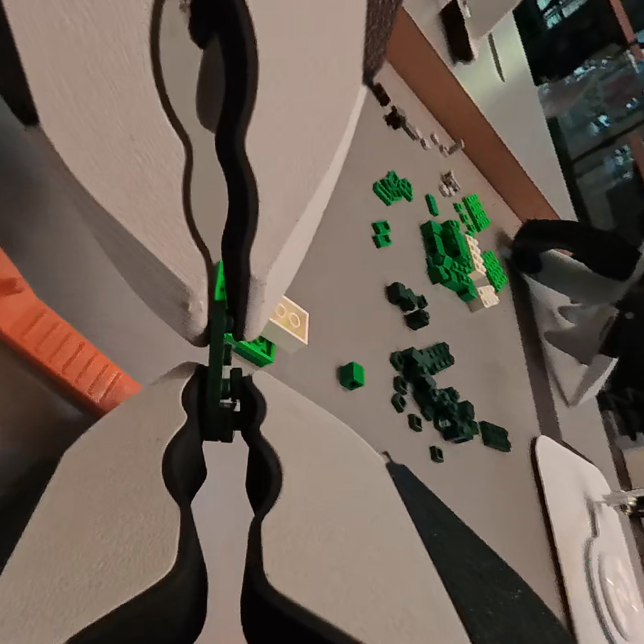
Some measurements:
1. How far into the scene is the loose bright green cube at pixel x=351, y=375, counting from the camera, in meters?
0.237 meters.
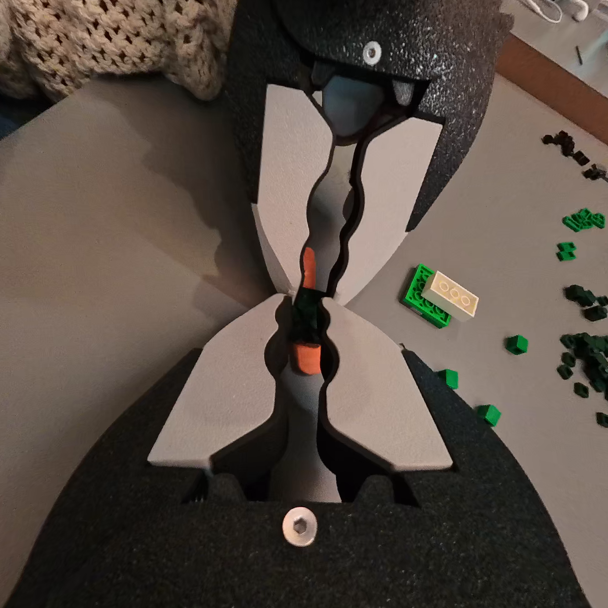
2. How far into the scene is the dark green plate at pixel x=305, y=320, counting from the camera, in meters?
0.154 meters.
